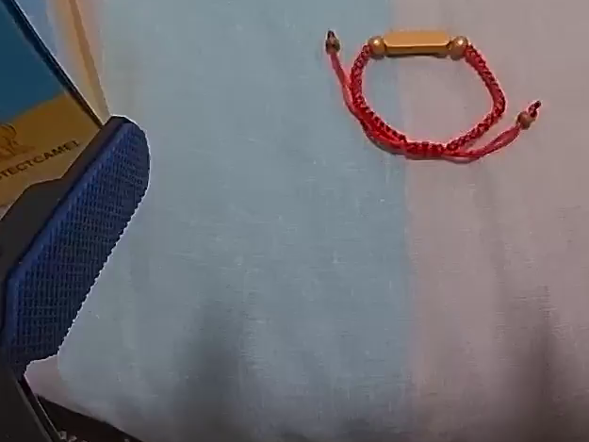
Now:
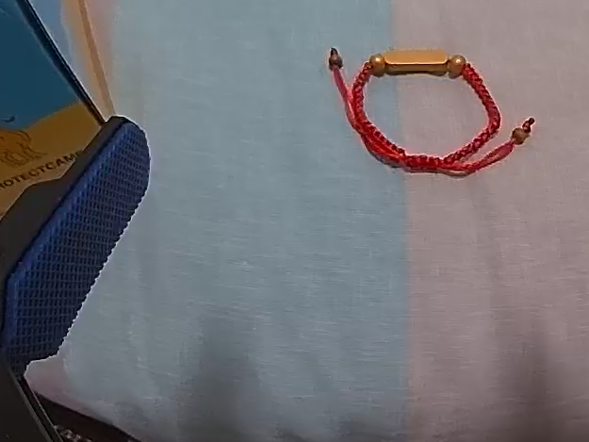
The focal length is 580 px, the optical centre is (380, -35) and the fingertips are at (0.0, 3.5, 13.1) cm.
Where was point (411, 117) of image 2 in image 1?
[411, 101]
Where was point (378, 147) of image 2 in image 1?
[377, 133]
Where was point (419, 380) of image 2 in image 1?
[423, 376]
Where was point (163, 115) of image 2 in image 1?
[155, 106]
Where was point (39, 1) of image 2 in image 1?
out of view
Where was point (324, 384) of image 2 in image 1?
[324, 382]
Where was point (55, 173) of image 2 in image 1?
[50, 171]
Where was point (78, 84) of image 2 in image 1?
[63, 74]
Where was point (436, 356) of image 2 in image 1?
[440, 352]
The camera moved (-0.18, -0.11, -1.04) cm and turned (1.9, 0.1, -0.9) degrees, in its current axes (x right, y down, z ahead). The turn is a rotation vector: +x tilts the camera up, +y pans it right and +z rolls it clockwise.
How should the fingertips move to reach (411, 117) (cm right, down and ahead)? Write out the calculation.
In image 1: (411, 101)
Lens distortion: small
Without the rotation = (411, 101) rotated by (-1.9, -0.1, 0.9) degrees = (408, 122)
Parallax in y = 122 − 117 = 5 px, too small to triangulate
Depth by eye ≈ 24.5 cm
Right of the camera ≈ 1.3 cm
Down from the camera ≈ 6.6 cm
From the fingertips = (right, down, depth) − fingertips = (1.3, 6.6, 24.5) − (0.0, 3.5, 13.1) = (1.3, 3.1, 11.4) cm
Would the fingertips close on that exact spot? no
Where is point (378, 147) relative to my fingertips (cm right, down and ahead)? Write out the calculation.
In image 1: (377, 133)
Lens distortion: small
Without the rotation = (377, 133) rotated by (-1.9, -0.1, 0.9) degrees = (373, 154)
Parallax in y = 154 − 147 = 7 px, too small to triangulate
Depth by eye ≈ 22.9 cm
Right of the camera ≈ -0.1 cm
Down from the camera ≈ 7.4 cm
From the fingertips = (right, down, depth) − fingertips = (-0.1, 7.4, 22.9) − (0.0, 3.5, 13.1) = (-0.1, 3.9, 9.8) cm
Would the fingertips close on that exact spot? no
